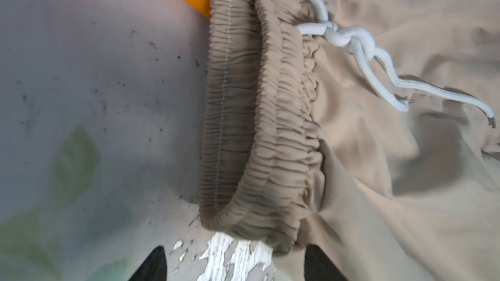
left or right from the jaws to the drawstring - Right.
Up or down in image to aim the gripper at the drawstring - Up.
